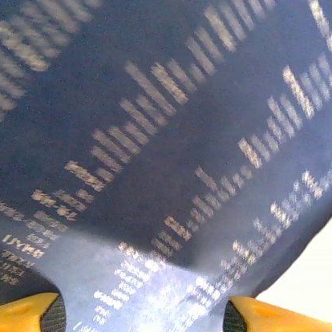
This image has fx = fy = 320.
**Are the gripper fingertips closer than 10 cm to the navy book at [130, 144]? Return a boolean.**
True

